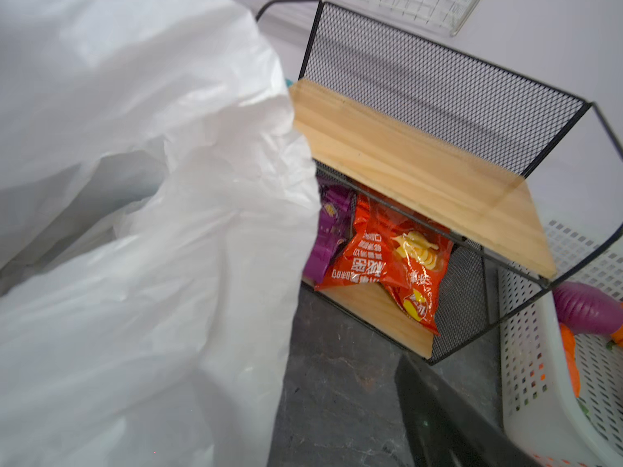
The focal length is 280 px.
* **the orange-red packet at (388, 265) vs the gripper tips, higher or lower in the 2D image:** higher
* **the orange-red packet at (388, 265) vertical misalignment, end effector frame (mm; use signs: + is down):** +101
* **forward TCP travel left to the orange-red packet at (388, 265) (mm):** 188
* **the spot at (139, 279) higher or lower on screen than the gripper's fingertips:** higher
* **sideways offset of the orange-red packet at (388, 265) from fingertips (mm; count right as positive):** +130
